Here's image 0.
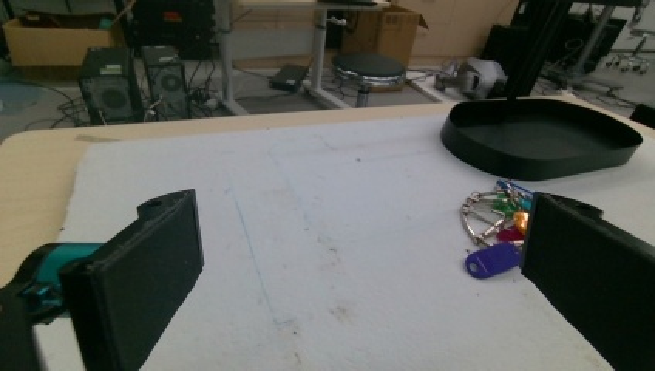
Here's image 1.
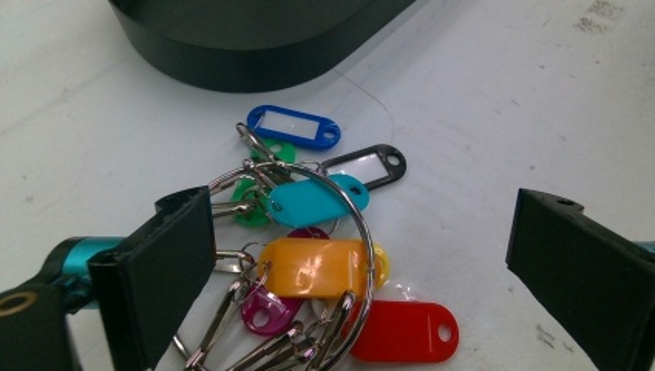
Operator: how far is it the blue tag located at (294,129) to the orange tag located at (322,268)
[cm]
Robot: 7.7
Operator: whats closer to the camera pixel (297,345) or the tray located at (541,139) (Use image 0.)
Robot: pixel (297,345)
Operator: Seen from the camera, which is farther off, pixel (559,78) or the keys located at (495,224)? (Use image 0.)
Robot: pixel (559,78)
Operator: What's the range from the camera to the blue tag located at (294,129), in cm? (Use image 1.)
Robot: 17.3
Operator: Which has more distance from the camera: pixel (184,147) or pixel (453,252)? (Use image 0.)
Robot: pixel (184,147)
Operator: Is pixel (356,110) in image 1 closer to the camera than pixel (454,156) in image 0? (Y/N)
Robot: Y
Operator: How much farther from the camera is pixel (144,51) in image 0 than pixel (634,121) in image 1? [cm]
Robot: 141.8
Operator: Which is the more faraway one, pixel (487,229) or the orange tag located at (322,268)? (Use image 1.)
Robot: pixel (487,229)
